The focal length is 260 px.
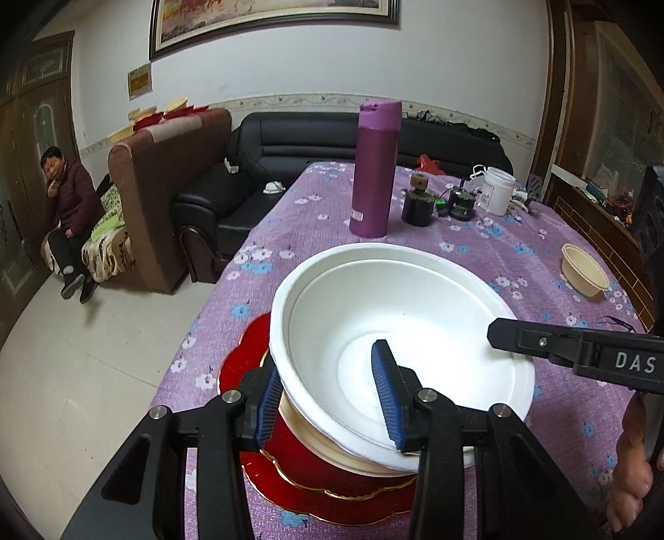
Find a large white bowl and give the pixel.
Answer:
[415, 315]

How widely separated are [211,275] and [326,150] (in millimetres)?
1010

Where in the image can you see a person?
[67,199]

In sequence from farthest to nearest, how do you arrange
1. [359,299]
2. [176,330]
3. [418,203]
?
[176,330]
[418,203]
[359,299]

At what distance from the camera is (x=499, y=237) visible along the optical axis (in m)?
0.447

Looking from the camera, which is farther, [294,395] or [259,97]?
[259,97]

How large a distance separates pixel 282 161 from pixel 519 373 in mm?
1571

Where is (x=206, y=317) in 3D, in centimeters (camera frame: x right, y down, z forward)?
(-14.3, 4.4, 26.7)

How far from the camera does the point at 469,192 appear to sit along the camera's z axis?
491mm

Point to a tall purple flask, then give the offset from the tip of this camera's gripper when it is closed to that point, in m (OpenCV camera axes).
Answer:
(374, 170), offset (0.065, -0.196, 0.220)

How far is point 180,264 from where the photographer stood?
1.341 meters

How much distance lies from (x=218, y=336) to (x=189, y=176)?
53.50 inches

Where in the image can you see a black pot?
(418, 203)

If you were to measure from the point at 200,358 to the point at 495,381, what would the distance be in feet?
0.831

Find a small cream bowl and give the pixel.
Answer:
(585,270)

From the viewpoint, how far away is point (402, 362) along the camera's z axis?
0.153m

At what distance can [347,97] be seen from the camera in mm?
1404

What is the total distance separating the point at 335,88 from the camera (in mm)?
1365

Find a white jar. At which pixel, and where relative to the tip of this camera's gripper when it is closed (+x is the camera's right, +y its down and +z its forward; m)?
[498, 191], offset (0.413, -0.251, 0.372)

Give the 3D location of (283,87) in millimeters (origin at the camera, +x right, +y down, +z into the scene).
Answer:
(-331, -1327, 1374)

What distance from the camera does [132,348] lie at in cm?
102.3

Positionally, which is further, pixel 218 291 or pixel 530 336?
pixel 218 291

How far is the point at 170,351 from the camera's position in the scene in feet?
3.459
